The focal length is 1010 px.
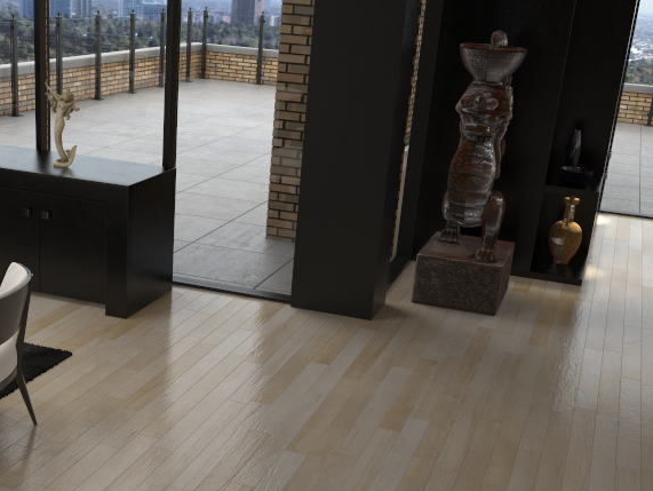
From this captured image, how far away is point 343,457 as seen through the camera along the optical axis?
162 inches

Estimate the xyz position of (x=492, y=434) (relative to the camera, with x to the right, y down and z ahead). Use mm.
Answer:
(734, 834, 4462)

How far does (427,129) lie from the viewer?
22.9 ft

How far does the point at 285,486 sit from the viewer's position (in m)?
3.81

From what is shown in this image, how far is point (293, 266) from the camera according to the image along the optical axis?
5949mm

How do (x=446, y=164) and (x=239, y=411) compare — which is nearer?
(x=239, y=411)

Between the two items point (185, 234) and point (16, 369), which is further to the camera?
point (185, 234)

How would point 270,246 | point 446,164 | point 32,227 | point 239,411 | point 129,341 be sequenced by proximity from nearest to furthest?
1. point 239,411
2. point 129,341
3. point 32,227
4. point 270,246
5. point 446,164

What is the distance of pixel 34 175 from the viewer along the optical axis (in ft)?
17.9

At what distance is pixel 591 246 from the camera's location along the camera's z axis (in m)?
8.04

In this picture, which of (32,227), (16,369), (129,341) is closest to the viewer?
(16,369)

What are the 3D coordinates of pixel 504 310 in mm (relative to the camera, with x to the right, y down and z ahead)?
(1085, 402, 6246)

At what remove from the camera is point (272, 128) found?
19.2 feet

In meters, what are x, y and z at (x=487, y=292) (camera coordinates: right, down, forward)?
(0.96, 0.28, 6.10)

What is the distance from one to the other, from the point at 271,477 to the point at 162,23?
10.0 ft

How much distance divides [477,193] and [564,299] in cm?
102

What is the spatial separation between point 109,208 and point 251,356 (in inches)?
43.8

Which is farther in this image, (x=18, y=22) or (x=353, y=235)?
(x=18, y=22)

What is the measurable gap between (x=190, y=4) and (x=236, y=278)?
1588 mm

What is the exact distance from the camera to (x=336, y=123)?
5.65 metres

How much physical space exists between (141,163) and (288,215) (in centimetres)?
92

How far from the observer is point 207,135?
5977mm

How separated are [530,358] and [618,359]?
1.64 ft
